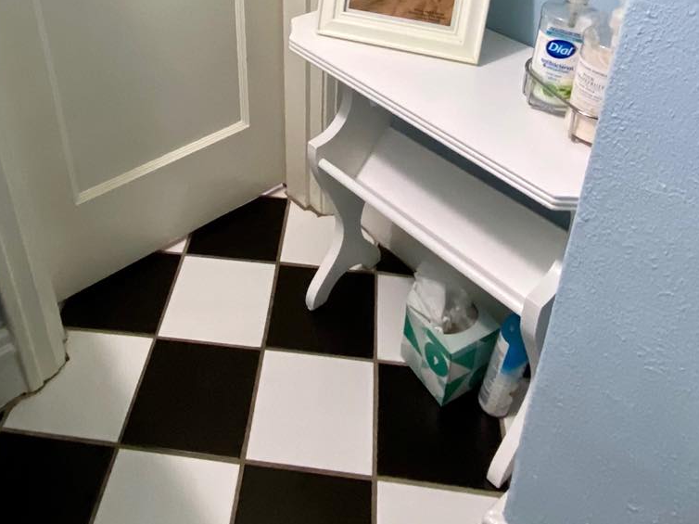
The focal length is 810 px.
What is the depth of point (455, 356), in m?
1.399
